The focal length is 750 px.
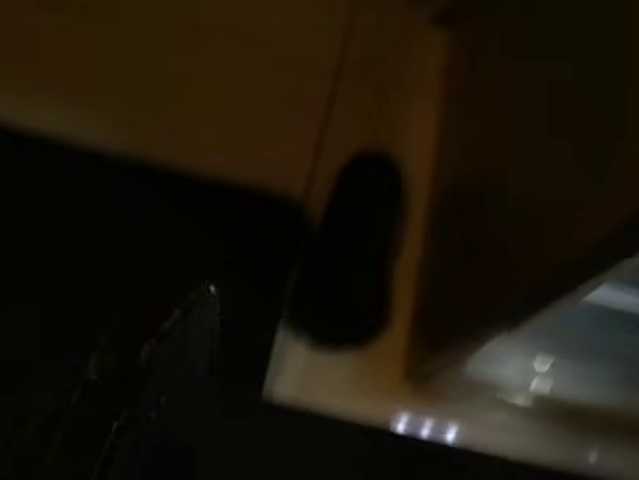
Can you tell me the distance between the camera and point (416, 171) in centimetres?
79.9

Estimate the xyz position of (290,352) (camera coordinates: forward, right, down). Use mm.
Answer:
(726, -27, 108)

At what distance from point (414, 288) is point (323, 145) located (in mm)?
182

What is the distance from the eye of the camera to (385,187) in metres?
0.785

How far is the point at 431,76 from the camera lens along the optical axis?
0.840 m

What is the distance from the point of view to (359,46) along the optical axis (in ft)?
2.780

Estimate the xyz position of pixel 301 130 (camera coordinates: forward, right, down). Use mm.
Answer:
(799, -18, -118)

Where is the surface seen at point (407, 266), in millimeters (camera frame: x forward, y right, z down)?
(762, 91, 26)

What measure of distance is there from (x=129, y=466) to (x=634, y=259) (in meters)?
0.317

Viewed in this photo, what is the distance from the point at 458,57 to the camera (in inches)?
31.62

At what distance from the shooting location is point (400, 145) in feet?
2.641

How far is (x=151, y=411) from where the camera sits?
84mm

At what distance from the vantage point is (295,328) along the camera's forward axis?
73.7cm

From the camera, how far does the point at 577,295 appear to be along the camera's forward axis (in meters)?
0.406
